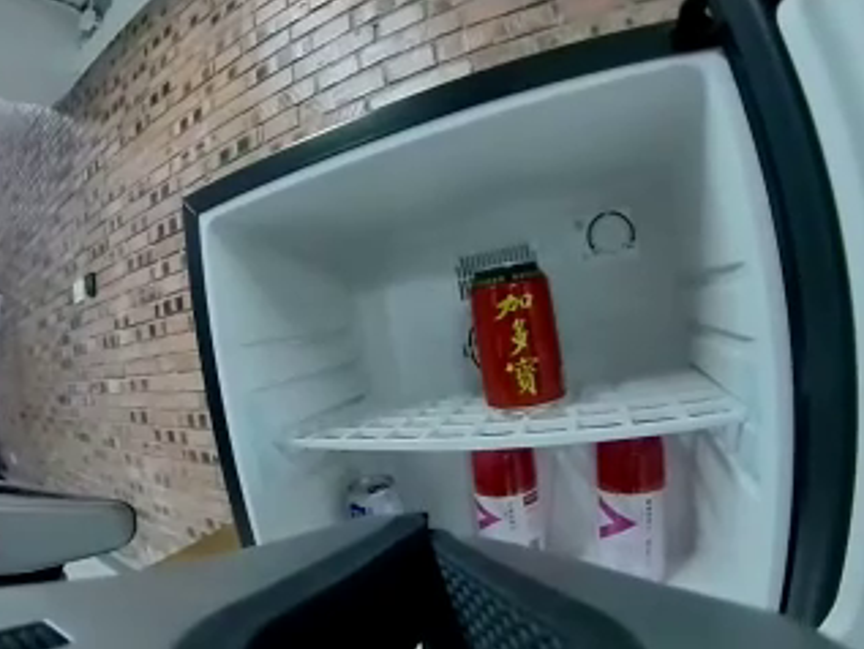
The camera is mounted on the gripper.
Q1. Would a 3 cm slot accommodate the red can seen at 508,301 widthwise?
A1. No

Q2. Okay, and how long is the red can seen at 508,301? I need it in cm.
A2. 10 cm

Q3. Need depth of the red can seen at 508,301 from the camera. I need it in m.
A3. 0.30 m

